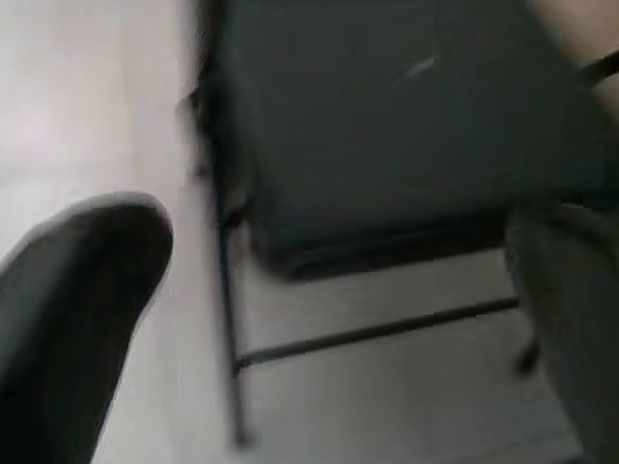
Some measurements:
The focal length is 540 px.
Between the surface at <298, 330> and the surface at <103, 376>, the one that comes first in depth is the surface at <103, 376>.
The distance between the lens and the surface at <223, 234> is 53.0 cm.
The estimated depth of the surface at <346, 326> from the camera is 82.9 cm.
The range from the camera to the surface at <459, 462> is 78.9 cm.
